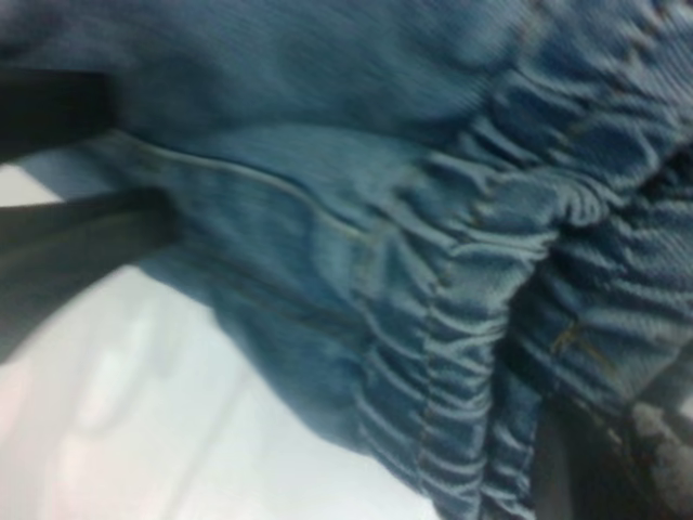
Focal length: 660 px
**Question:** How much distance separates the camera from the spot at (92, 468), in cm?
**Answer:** 38.5 cm

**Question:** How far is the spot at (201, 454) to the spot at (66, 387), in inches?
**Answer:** 5.1 in

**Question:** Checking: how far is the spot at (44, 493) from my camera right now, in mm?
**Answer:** 429 mm

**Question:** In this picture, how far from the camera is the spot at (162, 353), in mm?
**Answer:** 330 mm

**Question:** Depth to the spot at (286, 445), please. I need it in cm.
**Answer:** 27.4 cm

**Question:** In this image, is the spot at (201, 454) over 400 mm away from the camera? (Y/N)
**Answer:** N

